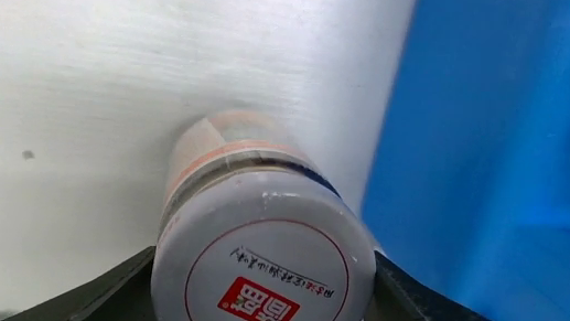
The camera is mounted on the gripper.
What's the distance from my viewpoint to the blue bin @ (493, 203)?
Answer:
About 5.7 inches.
So if I just push forward from here, do I pass within 2 inches of the blue bin @ (493, 203)? Reply YES or NO.
Answer:
NO.
